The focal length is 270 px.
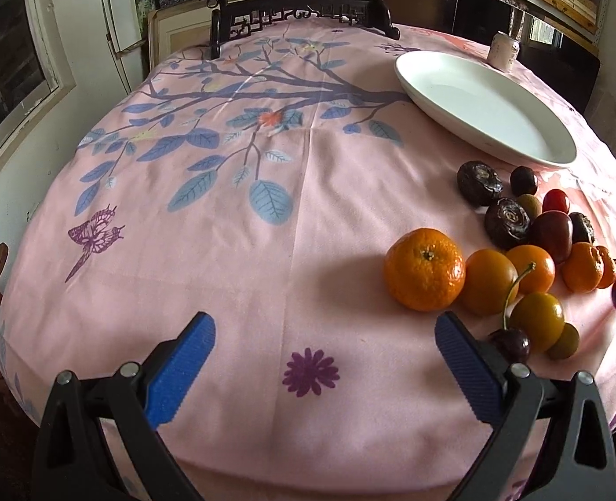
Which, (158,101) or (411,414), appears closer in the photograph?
(411,414)

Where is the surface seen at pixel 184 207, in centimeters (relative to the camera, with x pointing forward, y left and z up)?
(18.1, 9.1, 3.0)

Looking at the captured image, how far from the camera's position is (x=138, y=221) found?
17.6cm

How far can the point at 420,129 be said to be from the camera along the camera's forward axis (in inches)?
8.92

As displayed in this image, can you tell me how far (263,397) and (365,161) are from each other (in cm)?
17.7

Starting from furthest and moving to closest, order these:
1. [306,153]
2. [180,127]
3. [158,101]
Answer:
[158,101] → [180,127] → [306,153]

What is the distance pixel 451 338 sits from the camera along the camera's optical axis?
9.2 centimetres

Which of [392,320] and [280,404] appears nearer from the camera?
[280,404]

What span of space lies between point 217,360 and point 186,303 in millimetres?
39

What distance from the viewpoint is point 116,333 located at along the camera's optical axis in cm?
13.0

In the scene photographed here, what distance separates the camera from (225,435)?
10.3cm

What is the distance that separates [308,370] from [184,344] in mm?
62

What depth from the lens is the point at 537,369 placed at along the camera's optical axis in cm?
10.8

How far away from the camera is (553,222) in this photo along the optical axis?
130 mm

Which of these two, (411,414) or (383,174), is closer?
(411,414)

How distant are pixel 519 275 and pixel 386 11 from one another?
23.33 inches

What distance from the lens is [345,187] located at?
7.34 inches

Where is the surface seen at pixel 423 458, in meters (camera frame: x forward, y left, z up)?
(0.090, -0.051, -0.098)

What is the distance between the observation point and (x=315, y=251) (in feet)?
0.53

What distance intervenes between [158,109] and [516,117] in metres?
0.48

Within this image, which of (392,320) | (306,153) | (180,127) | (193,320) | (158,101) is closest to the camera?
(193,320)

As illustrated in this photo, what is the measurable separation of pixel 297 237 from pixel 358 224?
0.04 m

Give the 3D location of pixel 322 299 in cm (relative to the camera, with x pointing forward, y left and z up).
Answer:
(14.5, -0.8, -2.6)
